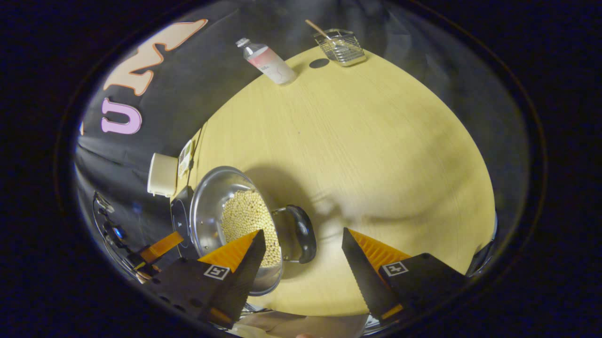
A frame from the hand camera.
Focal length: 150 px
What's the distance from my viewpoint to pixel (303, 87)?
Around 288 mm
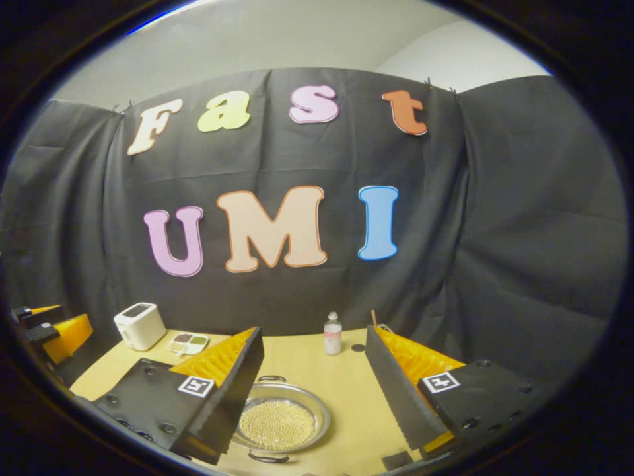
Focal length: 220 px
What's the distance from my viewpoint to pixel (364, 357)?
Around 604 mm
